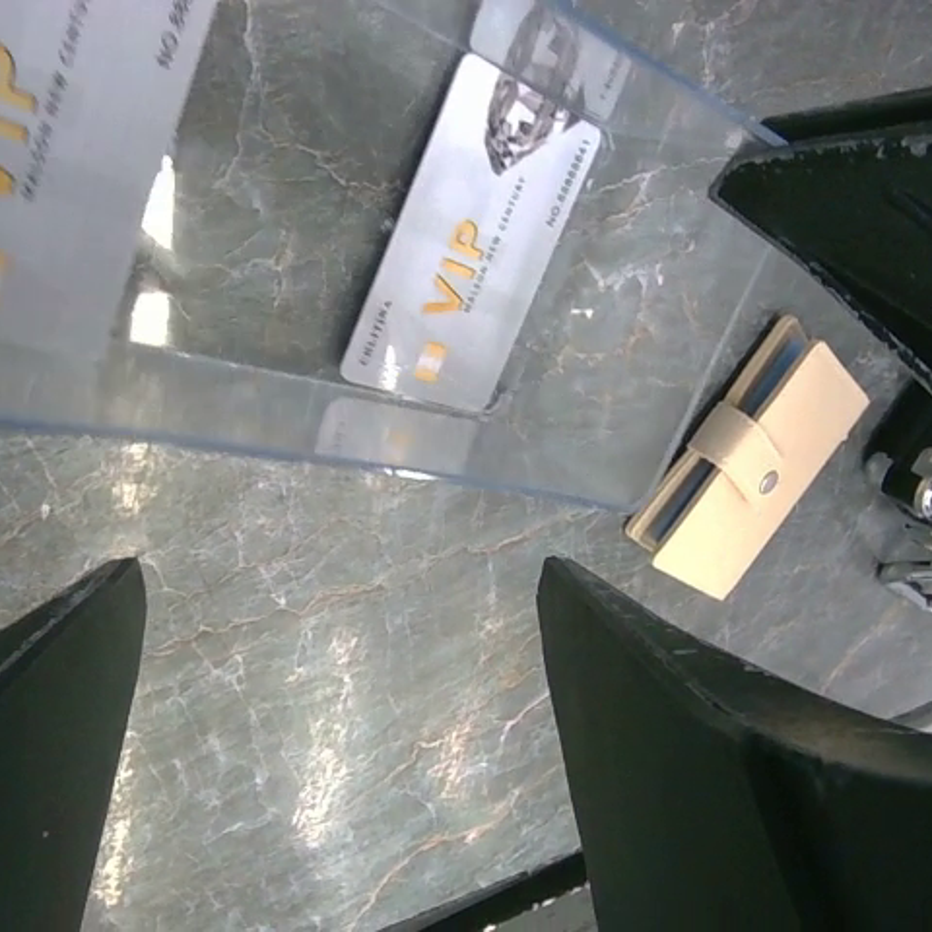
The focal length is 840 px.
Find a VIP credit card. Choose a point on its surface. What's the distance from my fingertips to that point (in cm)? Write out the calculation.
Where the fingertips would meet: pixel (339, 573), depth ≈ 14.9 cm
VIP credit card: pixel (505, 164), depth ≈ 22.8 cm
Ahead = object depth − fingertip depth = 22.8 − 14.9 = 7.9 cm
Right of the fingertips ≈ 4.4 cm
Down from the fingertips ≈ -10.1 cm
Straight-line distance = √(ahead² + right² + down²) = √(7.9² + 4.4² + (-10.1)²) = 13.6 cm
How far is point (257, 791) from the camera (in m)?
0.294
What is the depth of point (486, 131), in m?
0.220
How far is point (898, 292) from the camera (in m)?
0.187
